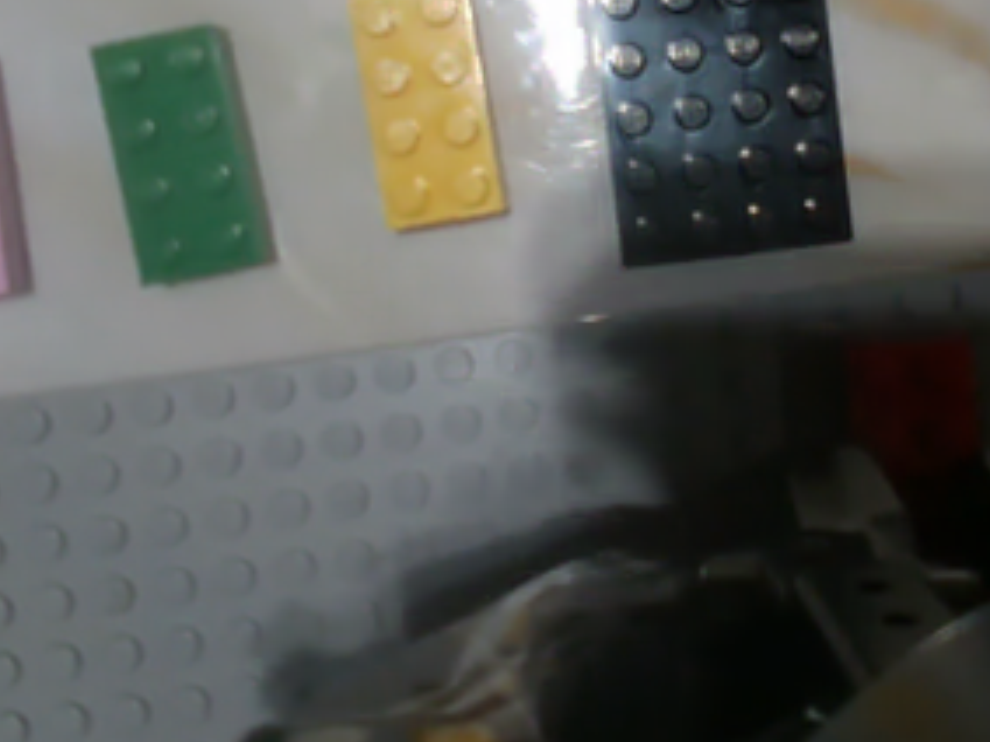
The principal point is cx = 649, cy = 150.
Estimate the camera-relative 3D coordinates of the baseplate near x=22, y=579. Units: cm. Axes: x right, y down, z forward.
[-8.4, 5.7, 21.2]
